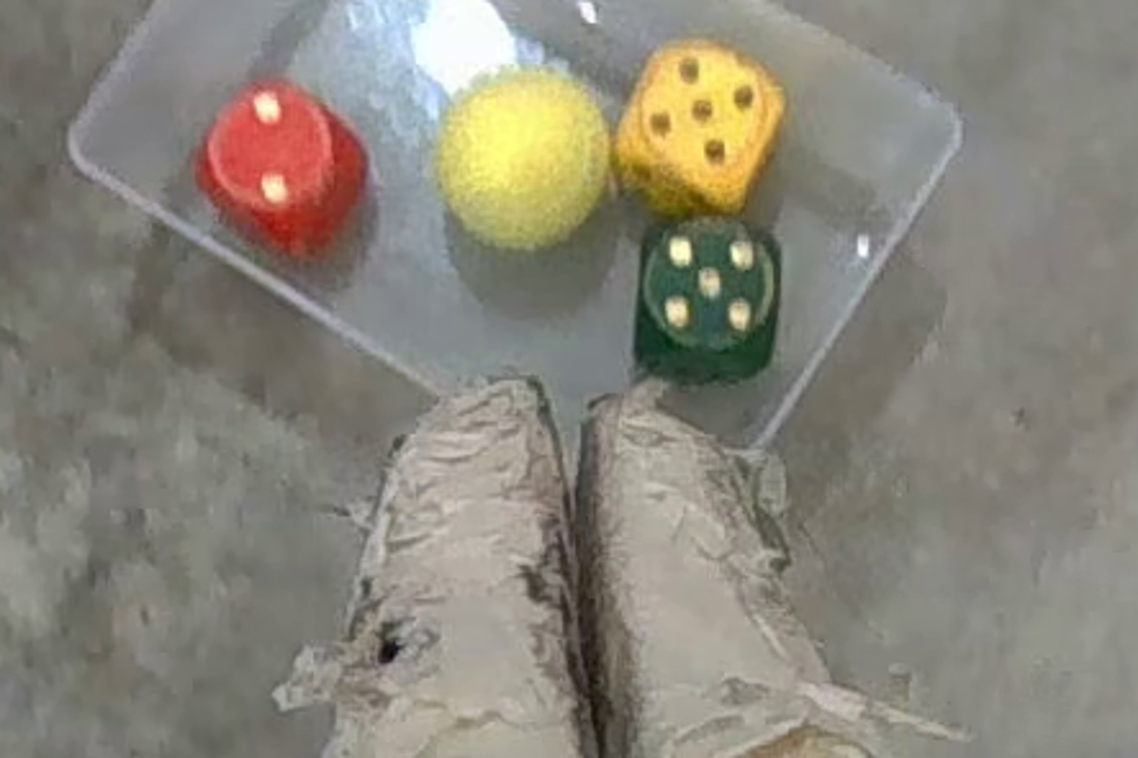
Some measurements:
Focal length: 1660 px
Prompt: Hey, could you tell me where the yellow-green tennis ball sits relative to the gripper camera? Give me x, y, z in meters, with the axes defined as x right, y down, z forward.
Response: [0.038, -0.146, 0.592]

